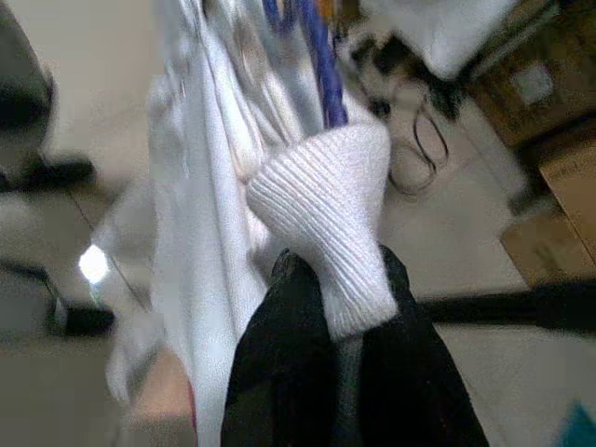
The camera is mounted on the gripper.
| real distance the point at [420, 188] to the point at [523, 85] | 45.5 centimetres |
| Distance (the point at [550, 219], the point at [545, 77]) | 41.6 centimetres |
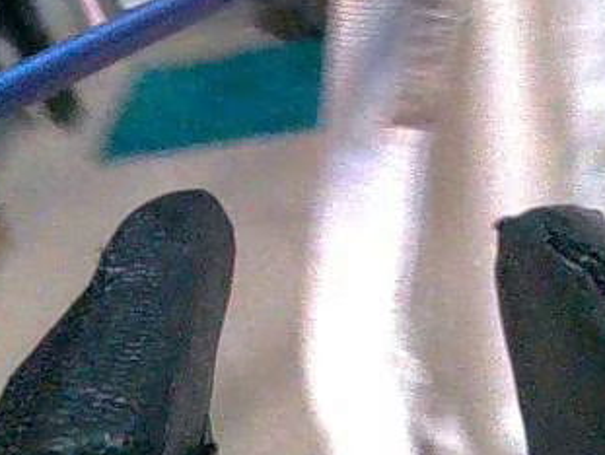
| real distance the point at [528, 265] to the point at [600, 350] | 1.9 centimetres |
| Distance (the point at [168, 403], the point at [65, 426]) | 0.8 centimetres |
